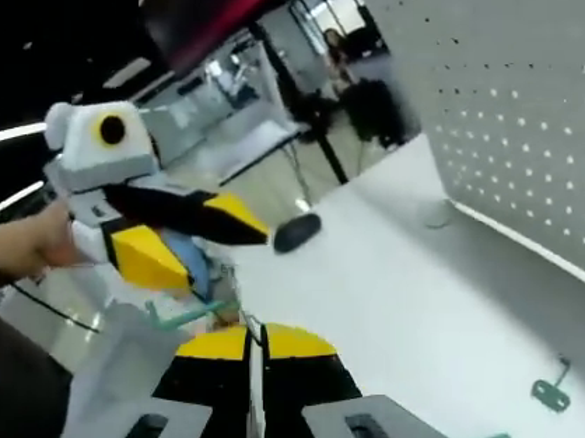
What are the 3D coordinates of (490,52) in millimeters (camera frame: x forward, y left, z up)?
(179, -174, 131)

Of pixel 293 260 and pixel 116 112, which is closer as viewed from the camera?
pixel 116 112

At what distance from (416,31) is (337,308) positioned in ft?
1.099

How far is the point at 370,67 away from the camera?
7.897ft

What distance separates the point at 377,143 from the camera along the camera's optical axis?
2.672 meters

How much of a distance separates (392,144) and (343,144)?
790mm

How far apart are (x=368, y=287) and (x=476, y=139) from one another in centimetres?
22.2

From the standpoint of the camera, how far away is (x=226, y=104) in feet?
15.687

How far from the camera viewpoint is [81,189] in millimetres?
178

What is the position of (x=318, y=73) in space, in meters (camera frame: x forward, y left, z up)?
(4.720, -0.506, 2.510)

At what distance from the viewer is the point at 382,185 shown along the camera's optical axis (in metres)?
0.550

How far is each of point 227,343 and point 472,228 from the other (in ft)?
1.188

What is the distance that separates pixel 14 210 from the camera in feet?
12.309

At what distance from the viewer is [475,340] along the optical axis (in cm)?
23.1

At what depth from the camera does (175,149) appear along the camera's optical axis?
4974 millimetres

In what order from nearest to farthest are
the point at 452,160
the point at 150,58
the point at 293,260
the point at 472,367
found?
the point at 472,367, the point at 452,160, the point at 293,260, the point at 150,58

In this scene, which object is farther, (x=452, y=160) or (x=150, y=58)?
(x=150, y=58)

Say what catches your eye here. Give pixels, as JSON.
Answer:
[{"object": "green hook", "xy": [181, 319]}]
